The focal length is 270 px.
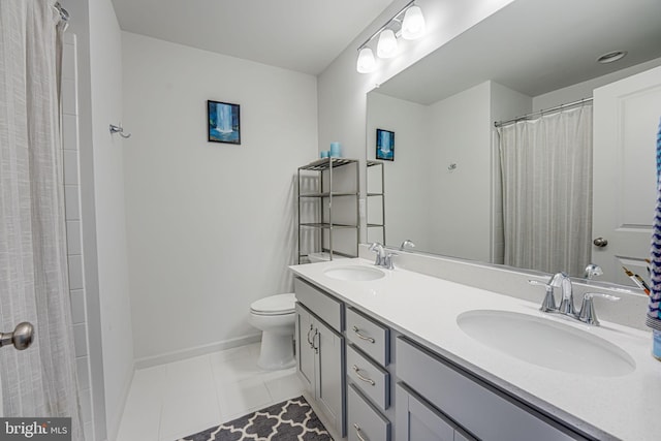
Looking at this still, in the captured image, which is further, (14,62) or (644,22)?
(644,22)

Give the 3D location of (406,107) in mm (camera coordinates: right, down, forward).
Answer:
(475, -704, 1680)

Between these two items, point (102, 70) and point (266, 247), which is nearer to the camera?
point (102, 70)

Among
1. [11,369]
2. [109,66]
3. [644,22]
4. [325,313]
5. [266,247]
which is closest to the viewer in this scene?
[11,369]

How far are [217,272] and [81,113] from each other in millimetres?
1415

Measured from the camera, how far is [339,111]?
7.57 feet

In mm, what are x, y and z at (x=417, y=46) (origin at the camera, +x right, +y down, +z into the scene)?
(506, -1005, 1556)

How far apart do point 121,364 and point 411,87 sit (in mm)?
2422

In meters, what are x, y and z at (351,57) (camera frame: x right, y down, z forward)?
(0.17, -1.29, 2.13)

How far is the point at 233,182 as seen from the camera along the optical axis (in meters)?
2.32

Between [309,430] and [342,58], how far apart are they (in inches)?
103

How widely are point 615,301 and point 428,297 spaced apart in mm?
558

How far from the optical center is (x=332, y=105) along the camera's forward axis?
242cm

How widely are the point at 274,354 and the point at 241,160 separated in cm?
161

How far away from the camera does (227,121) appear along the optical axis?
225cm

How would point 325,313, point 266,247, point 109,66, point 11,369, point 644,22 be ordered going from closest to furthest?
point 11,369
point 644,22
point 325,313
point 109,66
point 266,247

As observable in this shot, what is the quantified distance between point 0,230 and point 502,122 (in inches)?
63.4

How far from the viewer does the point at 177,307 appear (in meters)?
2.14

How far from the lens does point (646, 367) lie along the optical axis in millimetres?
625

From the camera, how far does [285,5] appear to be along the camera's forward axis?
1715mm

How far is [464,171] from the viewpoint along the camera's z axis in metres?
1.34

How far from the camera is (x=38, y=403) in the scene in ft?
2.29
